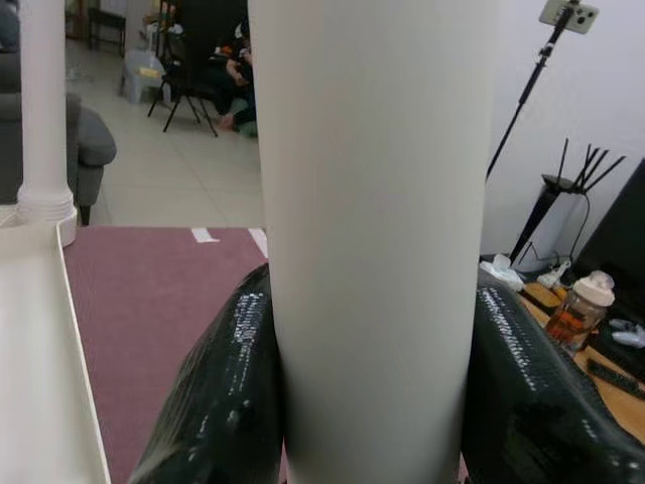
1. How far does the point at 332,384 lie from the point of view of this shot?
Maybe 0.062 m.
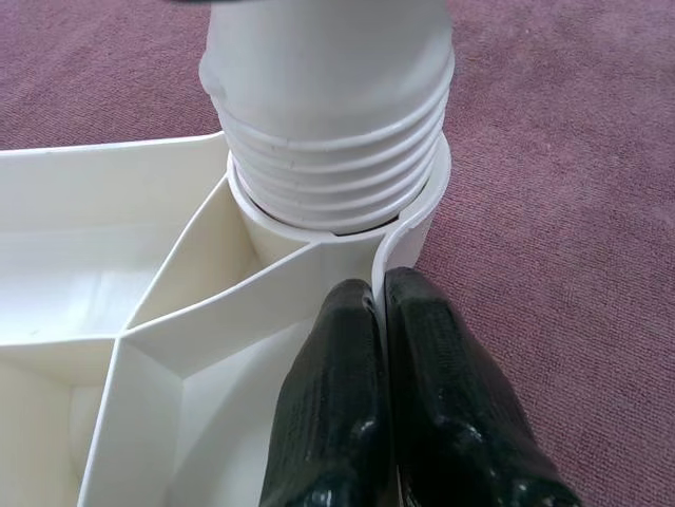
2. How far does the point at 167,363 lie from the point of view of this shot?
Maybe 0.141 m.
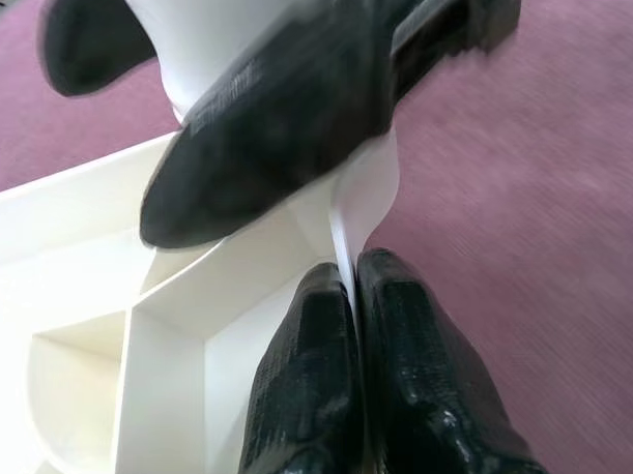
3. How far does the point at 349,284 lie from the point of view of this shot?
Maybe 0.084 m.
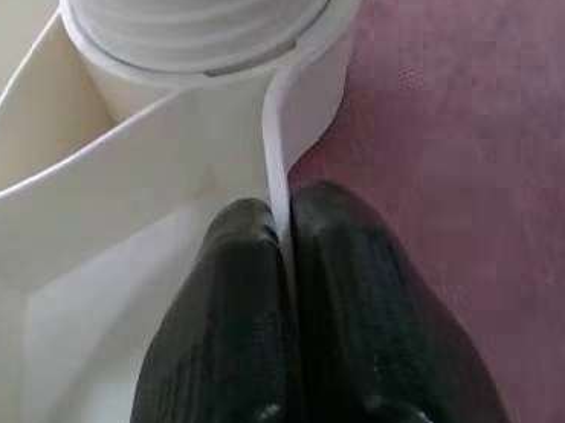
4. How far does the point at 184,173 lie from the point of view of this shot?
Maybe 0.137 m.
